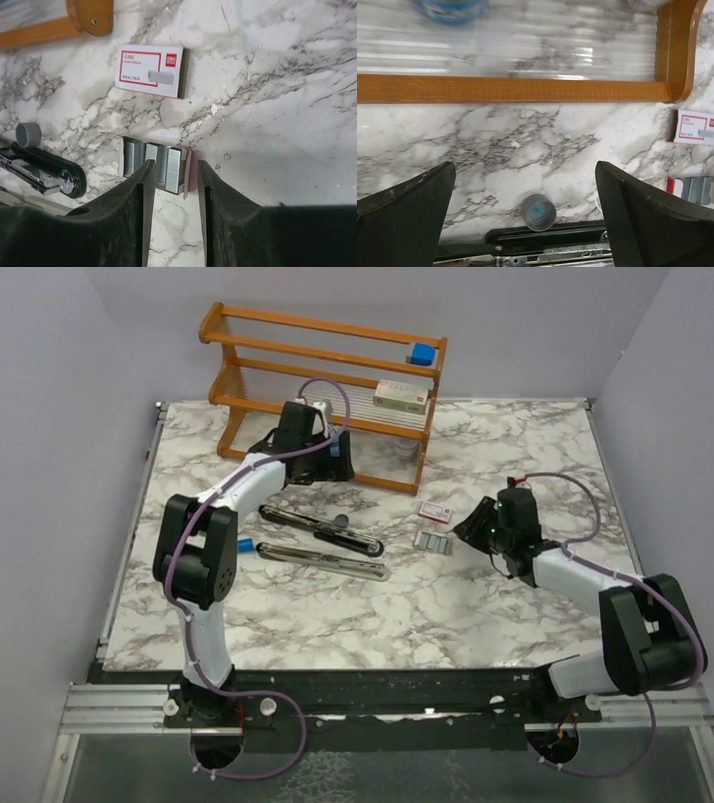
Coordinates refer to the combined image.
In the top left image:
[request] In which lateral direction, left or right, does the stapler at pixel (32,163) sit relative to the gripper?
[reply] left
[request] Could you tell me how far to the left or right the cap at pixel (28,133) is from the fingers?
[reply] left by 192 mm
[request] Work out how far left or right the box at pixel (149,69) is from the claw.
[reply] left by 25 mm
